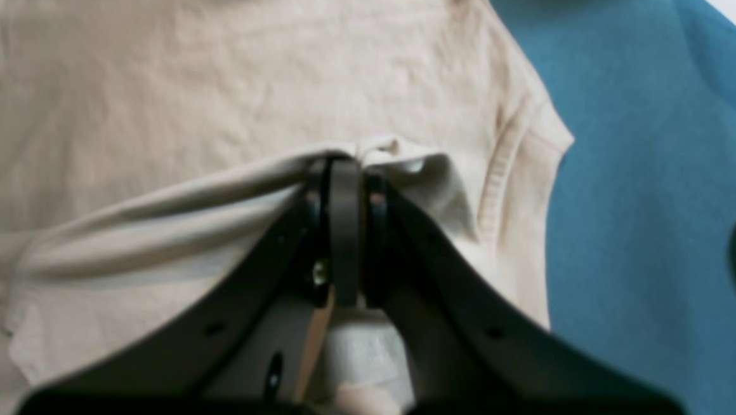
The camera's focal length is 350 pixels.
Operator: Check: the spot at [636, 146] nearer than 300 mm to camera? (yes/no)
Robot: Yes.
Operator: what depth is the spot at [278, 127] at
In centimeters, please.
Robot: 16.9 cm.
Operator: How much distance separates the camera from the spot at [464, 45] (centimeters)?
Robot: 16.6 cm.
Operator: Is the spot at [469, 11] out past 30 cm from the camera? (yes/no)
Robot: No.
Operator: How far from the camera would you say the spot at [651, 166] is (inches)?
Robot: 5.9 in.
